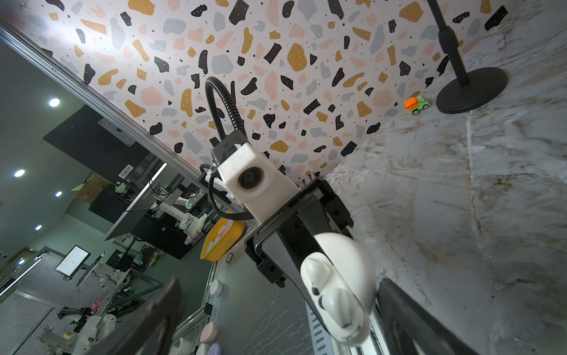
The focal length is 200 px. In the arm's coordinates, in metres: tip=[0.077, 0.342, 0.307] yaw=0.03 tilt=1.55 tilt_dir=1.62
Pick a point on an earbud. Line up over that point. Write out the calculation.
Earbud: at (317, 270)
Going straight down, the gripper lands at: (318, 318)
Error right in the picture: about 0.010 m
Error up in the picture: about 0.020 m
Picture right, in the arm's axes = (cos(yaw), sin(yaw)) = (cos(0.03), sin(0.03)) = (1.000, 0.030)
Picture up, in the arm's axes = (-sin(yaw), cos(yaw)) = (-0.030, 1.000)
Move = error right * picture right + error up * picture up = 0.010 * (1.000, 0.030) + 0.020 * (-0.030, 1.000) = (0.009, 0.020) m
New position = tip + move = (0.077, 0.342) + (0.009, 0.020) = (0.086, 0.362) m
Length of the move = sqrt(0.009^2 + 0.020^2) = 0.022 m
Lined up before moving (within 0.02 m)? 0.022 >= 0.02, so no
